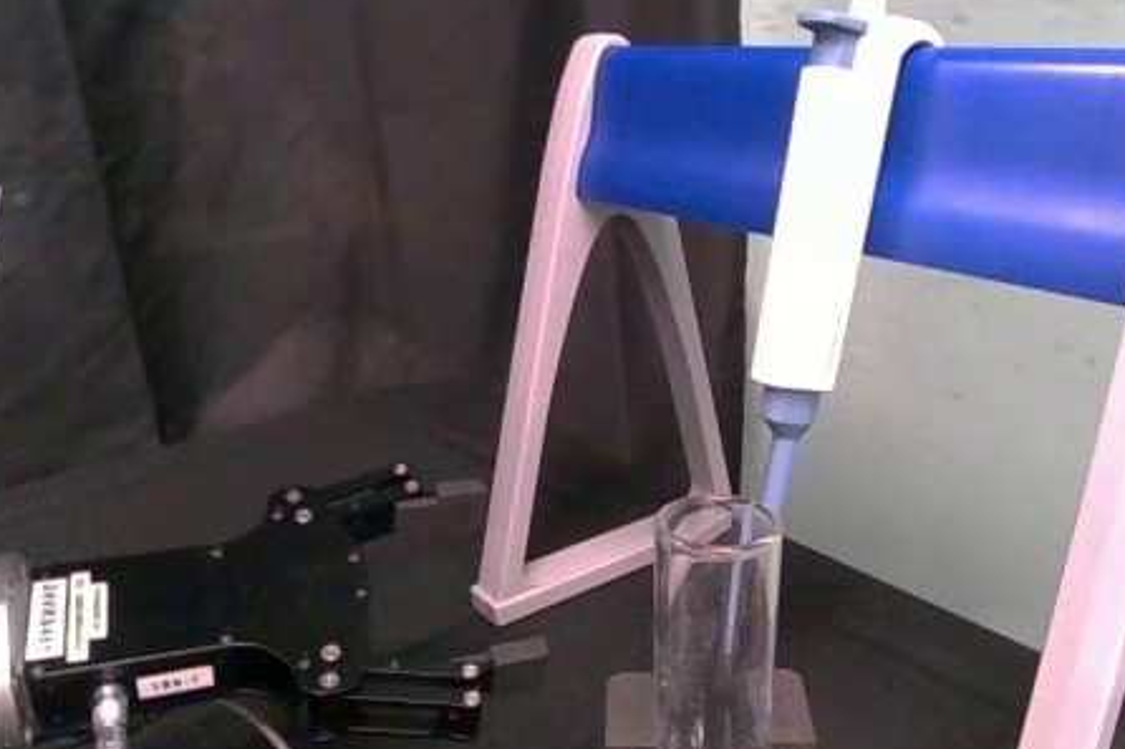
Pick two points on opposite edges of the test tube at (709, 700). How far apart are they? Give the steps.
Real size ≈ 1.6 cm
Opposite edges: (656, 699), (767, 703)
Size in pixels = √((767 - 656)² + (703 - 699)²) = 111 px
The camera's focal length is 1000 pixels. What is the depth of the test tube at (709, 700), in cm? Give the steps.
Depth = focal length × real size / size in pixels = 1000 × 1.6 / 111 = 14.4 cm
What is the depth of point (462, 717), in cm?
30.7
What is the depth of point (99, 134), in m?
0.63
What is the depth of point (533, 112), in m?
0.80
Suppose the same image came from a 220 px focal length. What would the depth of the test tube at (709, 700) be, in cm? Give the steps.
Depth = focal length × real size / size in pixels = 220 × 1.6 / 111 = 3.2 cm
